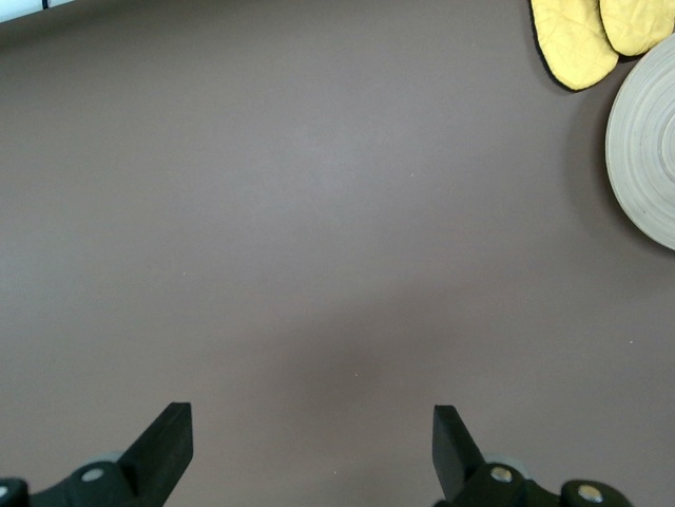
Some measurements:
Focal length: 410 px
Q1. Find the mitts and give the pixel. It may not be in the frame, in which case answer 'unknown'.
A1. 590,37

